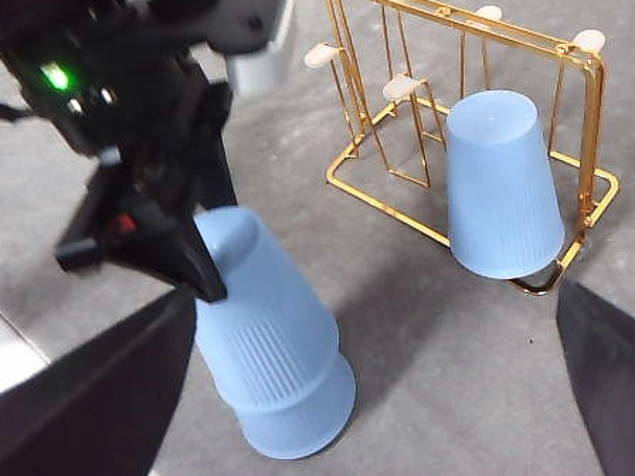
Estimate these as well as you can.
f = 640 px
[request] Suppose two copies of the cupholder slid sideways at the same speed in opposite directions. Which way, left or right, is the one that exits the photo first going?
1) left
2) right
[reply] 2
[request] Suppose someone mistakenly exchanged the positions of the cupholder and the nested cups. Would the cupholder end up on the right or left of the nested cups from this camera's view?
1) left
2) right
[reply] 1
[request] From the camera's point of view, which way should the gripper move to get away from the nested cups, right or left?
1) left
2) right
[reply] 2
